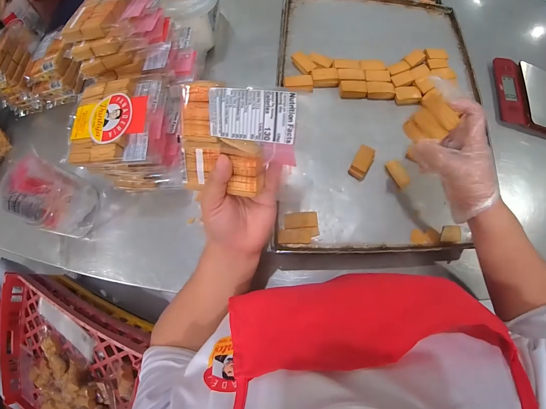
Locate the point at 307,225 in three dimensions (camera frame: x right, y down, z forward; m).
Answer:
(0.041, 0.025, 0.372)

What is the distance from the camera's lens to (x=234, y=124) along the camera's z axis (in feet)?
0.872

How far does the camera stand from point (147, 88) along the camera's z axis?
0.346 meters

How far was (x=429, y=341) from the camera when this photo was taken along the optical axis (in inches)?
8.14

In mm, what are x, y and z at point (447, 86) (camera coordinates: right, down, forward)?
(166, -115, 249)

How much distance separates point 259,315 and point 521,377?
8.89 inches

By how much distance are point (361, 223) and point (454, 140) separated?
0.155m

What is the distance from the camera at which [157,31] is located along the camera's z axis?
324 mm

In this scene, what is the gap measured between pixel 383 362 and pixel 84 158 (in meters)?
0.371

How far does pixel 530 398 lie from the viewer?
12.6 cm

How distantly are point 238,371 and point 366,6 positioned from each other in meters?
0.568

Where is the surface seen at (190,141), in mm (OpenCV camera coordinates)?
(-80, -60, 288)

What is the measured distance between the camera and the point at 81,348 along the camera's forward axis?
0.855 metres

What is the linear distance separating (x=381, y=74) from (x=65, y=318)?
115.2cm

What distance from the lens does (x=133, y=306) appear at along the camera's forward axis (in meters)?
1.309

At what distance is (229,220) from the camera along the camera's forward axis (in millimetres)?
305

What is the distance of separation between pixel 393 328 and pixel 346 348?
44 mm

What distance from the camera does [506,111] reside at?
1.348 ft
